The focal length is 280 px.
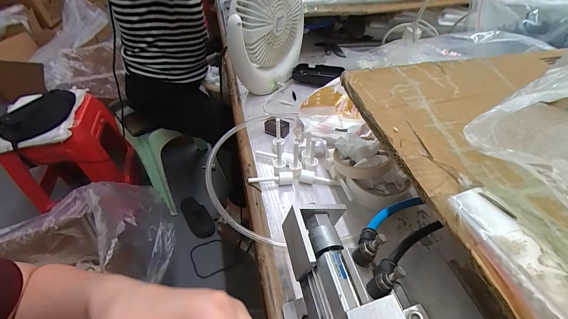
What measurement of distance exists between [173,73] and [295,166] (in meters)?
0.613

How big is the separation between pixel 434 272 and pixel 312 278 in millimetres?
113

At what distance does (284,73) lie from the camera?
1.980ft

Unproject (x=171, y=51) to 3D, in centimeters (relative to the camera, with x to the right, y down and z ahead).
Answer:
(-32.9, -31.5, 80.4)

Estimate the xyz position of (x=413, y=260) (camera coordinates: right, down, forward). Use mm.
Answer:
(124, 97, 264)

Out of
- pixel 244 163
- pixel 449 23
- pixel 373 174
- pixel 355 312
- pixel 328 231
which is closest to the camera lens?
pixel 355 312

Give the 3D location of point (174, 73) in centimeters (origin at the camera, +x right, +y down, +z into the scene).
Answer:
(-33.0, -26.0, 83.6)

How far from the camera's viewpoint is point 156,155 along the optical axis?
103.5 cm

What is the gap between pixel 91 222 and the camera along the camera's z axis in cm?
72.2

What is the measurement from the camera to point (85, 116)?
1007 mm

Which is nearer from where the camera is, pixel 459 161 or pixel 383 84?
pixel 459 161

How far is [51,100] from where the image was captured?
3.400 ft

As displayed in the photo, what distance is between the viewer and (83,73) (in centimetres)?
122.9

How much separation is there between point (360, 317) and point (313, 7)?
61.5cm

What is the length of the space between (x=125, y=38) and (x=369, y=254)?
0.878 meters

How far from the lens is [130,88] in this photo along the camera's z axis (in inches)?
33.97

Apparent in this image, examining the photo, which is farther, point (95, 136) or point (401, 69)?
point (95, 136)

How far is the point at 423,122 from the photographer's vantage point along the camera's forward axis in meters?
0.272

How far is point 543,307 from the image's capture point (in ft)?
0.449

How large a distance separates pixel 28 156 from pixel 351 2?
43.47 inches

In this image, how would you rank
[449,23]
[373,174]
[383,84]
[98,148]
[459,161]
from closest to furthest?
[459,161]
[383,84]
[373,174]
[449,23]
[98,148]

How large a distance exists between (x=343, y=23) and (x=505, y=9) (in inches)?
15.28

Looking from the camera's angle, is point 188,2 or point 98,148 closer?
point 188,2
